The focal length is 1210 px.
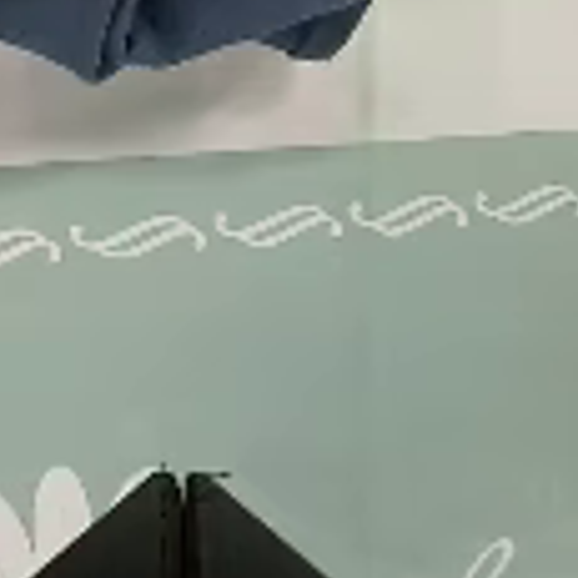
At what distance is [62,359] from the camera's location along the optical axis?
0.915 ft

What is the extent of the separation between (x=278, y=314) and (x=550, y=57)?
3.77 inches

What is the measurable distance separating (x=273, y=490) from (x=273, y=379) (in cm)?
2.9

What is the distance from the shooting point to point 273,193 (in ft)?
0.959

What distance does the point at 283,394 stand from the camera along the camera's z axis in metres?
0.302

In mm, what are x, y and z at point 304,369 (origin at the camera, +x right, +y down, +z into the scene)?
(4, 20, 303)

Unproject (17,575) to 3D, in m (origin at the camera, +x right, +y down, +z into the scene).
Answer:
(-0.065, 0.069, 0.284)

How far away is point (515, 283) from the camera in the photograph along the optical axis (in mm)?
323

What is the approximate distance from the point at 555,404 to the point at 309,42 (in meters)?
0.125

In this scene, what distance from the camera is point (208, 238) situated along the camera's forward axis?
11.32 inches

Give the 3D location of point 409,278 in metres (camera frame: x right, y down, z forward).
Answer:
(0.031, -0.002, 0.311)

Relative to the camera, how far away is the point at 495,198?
316 mm

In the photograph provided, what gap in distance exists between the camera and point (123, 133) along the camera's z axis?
0.903 ft

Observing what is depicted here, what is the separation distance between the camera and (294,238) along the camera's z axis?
0.296 meters

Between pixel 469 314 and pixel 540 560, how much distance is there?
3.01 inches

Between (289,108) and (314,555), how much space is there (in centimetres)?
11.5

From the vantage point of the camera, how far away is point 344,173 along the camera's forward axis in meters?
0.299

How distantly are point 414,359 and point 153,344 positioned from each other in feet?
0.233
